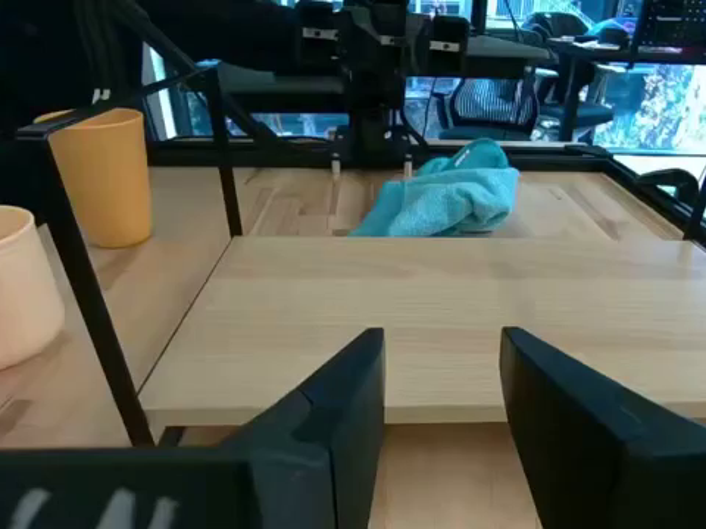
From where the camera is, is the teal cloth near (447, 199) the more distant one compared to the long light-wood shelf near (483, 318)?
yes
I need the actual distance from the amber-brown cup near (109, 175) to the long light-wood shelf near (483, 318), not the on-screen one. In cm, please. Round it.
36 cm
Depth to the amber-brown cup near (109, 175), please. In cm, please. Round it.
46 cm
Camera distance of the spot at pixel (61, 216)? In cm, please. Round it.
19 cm
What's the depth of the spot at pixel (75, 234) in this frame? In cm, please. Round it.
20 cm
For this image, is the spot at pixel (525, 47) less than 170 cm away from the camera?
yes
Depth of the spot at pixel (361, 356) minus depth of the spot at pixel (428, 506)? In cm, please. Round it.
-14 cm
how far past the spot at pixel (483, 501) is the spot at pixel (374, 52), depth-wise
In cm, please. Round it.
28 cm
